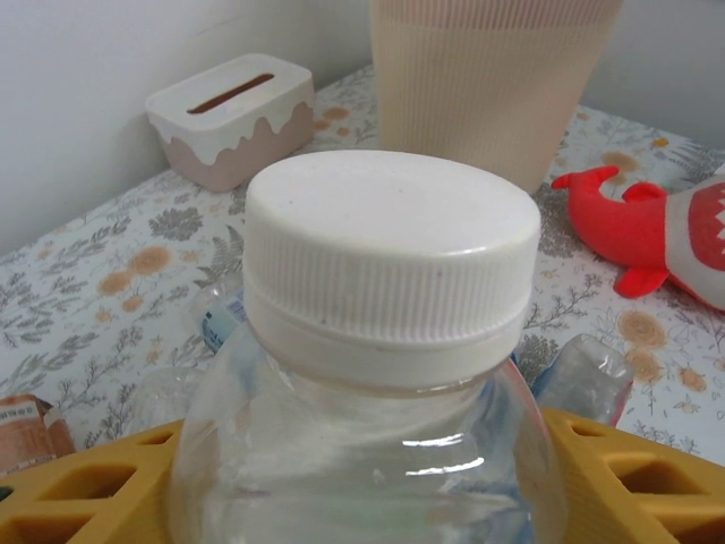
The range from the camera to the white cap seen at <391, 255> is 4.9 cm.
The range from the camera to the bin seen at <487, 79> is 38.4 cm.
The range from the camera to point <35, 358> is 38.7 cm.
The range from the camera to the white tissue box seen at <232, 119> is 49.5 cm.
The range from the camera to point <27, 288> is 44.2 cm.
The range from the camera to point <23, 238> is 52.3 cm.
As far as I can tell, point <579, 367> is 32.3 cm from the camera.
Point <27, 288> and the white cap seen at <391, 255> are 51.6 cm apart.
